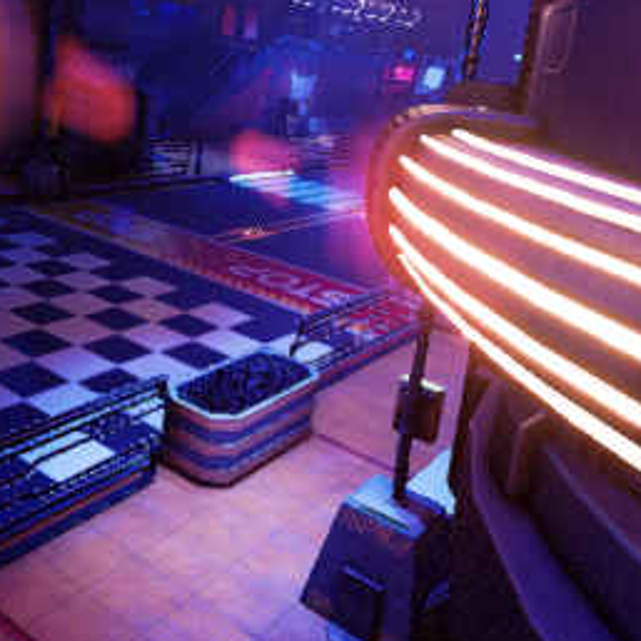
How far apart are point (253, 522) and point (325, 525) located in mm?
793

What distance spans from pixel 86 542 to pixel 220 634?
63.8 inches

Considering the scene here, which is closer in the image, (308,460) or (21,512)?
(21,512)

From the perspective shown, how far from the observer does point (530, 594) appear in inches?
143

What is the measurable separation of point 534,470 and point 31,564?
5.30 metres

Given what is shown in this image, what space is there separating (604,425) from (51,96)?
20964mm

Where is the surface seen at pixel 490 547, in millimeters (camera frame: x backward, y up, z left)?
(-3973, -924, -688)

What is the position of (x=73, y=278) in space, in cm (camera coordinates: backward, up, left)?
(-1564, 85, 498)

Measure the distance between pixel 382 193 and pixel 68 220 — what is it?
17.3 m

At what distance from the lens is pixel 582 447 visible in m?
2.74

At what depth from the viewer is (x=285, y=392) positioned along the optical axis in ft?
33.3

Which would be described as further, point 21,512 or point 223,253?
point 223,253

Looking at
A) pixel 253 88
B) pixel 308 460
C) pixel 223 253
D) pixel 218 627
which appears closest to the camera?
pixel 218 627

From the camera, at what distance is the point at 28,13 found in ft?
75.5

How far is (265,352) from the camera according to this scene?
11189 mm

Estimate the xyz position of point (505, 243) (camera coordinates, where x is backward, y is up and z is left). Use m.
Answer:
(-2.62, 0.26, -0.56)

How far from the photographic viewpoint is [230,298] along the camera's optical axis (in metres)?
16.3

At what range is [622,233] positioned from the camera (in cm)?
226

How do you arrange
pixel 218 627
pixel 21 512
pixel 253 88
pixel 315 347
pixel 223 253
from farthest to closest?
1. pixel 253 88
2. pixel 223 253
3. pixel 315 347
4. pixel 21 512
5. pixel 218 627

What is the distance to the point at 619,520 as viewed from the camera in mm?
3547

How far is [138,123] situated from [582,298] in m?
24.7

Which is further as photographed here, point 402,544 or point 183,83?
point 183,83

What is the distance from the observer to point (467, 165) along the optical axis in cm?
303
